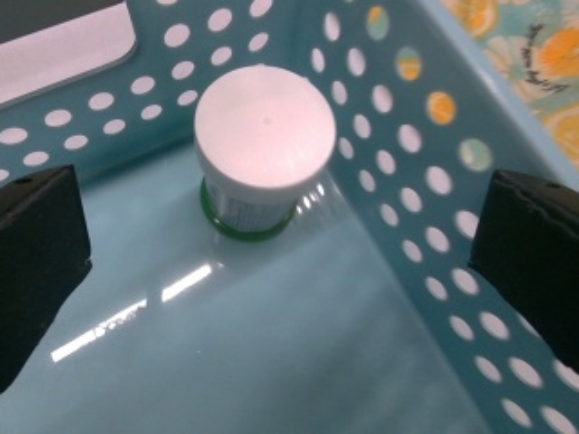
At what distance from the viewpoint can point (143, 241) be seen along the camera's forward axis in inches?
5.86

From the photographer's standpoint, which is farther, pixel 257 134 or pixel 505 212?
pixel 257 134

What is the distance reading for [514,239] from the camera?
77 mm

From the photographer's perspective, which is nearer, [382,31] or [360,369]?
[382,31]

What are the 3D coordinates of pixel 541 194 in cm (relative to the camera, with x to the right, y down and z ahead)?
(4.3, -0.4, 7.2)

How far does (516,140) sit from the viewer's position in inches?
3.62

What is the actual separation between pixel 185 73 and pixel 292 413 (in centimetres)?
12.7

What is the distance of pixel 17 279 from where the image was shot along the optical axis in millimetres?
61

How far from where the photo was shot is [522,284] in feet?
0.256

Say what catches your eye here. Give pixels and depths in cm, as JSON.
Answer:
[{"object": "white-lidded jar", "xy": [265, 150], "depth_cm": 10.9}]

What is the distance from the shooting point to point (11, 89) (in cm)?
16.3

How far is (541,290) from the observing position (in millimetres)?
74

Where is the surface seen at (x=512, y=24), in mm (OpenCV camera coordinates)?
(114, -99, 212)

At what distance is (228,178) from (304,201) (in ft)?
0.207

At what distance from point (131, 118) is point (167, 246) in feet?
0.166

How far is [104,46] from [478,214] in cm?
16.9

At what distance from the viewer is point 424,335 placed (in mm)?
157
